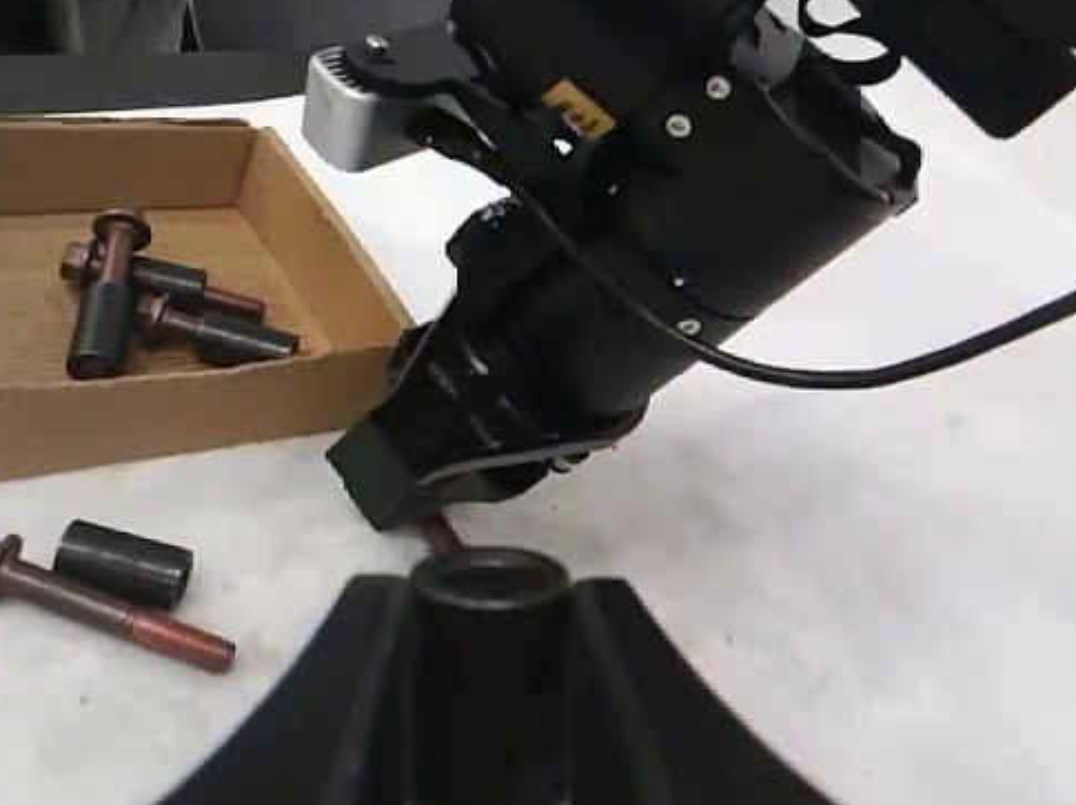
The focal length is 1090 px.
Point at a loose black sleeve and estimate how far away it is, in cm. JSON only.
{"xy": [123, 557], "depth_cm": 30.1}
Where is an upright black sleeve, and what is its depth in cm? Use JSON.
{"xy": [482, 763], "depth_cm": 10.2}
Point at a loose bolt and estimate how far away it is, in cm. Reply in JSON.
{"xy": [94, 604], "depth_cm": 29.2}
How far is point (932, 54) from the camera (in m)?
0.23
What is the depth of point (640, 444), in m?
0.43
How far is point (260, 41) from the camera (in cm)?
117.4
